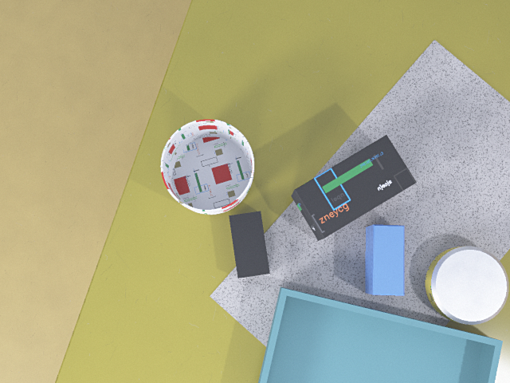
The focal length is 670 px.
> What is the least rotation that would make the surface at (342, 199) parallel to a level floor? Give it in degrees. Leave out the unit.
0
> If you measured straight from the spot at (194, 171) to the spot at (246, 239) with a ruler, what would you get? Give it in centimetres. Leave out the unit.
10.2
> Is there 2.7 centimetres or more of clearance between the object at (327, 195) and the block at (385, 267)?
No
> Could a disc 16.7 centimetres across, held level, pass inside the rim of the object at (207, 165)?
No
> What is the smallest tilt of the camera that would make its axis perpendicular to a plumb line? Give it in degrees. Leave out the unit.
84
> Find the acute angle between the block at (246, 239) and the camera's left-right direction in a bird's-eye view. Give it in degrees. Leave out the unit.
82
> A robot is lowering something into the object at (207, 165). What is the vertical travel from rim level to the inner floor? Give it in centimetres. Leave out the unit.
7.0
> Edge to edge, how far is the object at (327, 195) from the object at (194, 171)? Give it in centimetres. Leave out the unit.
4.6
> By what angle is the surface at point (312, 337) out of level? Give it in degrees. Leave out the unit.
0
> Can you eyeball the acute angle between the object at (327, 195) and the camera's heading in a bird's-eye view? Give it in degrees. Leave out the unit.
59
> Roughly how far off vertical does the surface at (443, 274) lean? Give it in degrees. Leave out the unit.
90
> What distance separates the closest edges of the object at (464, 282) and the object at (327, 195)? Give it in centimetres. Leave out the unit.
8.3
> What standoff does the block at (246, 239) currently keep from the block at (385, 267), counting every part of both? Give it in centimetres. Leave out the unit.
10.9
